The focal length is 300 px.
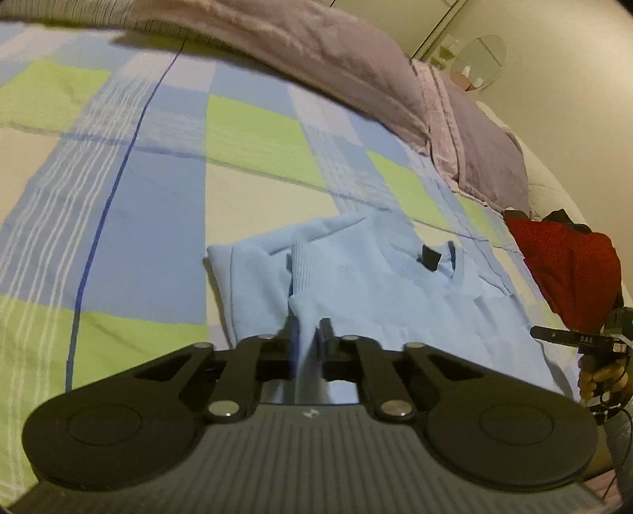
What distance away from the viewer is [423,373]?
7.5 cm

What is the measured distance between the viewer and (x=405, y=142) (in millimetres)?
670

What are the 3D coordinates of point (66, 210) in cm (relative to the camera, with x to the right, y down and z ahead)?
(-17.1, -3.2, 14.4)

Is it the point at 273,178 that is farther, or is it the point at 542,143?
the point at 542,143

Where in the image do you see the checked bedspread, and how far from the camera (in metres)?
[158,198], 0.199 metres

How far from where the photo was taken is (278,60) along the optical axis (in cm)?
47.3

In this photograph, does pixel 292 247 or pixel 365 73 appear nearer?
pixel 292 247

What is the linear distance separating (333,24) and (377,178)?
0.41m

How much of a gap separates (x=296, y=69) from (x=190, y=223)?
0.46 meters

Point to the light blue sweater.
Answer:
(396, 293)

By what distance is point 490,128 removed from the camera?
873 millimetres

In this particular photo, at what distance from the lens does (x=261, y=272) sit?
0.596ft

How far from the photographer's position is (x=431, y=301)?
0.26 m

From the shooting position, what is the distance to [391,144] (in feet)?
1.96

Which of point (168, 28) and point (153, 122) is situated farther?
point (168, 28)

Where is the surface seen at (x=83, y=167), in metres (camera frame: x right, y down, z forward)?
(-0.185, -0.071, 0.170)

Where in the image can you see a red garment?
(570,269)

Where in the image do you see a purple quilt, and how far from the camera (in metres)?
(336, 59), 0.501 metres

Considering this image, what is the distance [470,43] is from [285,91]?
6.821 feet

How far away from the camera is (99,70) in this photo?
25.0 centimetres

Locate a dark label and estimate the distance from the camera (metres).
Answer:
(430, 257), 0.324 metres

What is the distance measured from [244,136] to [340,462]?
0.34 meters
